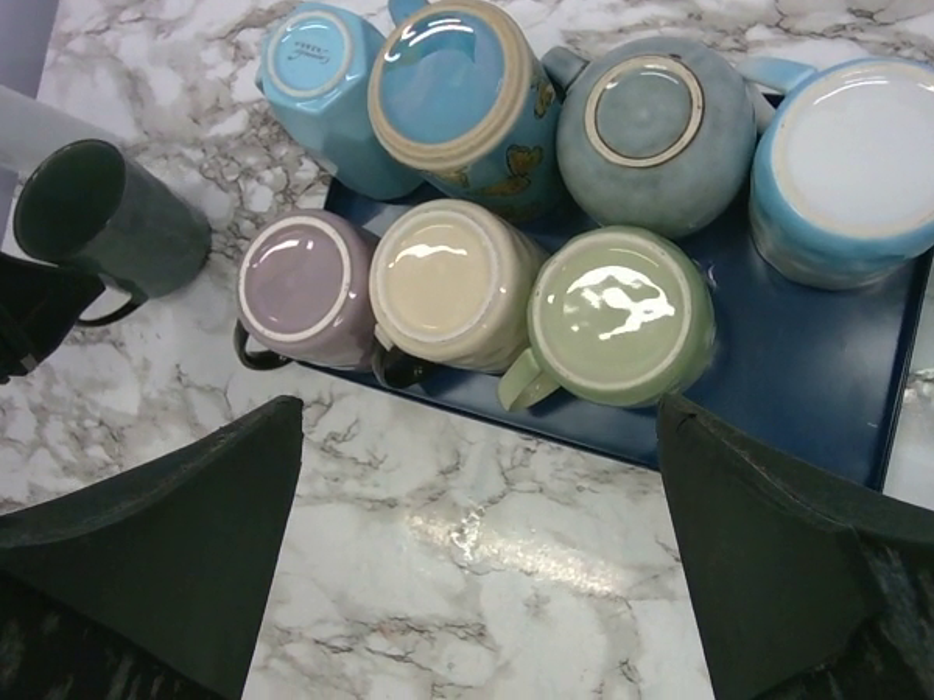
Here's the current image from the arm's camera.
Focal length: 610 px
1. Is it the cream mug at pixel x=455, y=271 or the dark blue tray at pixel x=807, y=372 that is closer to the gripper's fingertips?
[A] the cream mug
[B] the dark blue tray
[A] the cream mug
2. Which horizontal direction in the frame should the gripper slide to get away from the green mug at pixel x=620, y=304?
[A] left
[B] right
[A] left
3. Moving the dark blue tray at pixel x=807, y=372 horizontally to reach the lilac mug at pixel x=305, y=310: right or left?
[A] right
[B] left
[B] left
